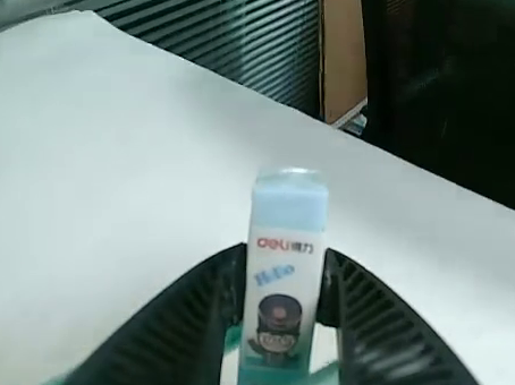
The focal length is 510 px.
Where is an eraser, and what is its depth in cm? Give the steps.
Location: (286, 245)
Endpoints: (247, 284), (319, 289)
Size in pixels = √((319 − 247)² + (289 − 284)²) = 72 px
Real size ≈ 1.8 cm
Depth = focal length × real size / size in pixels = 510 × 1.8 / 72 = 12.8 cm
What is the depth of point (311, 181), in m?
0.13
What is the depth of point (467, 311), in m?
0.36
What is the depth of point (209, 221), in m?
0.40
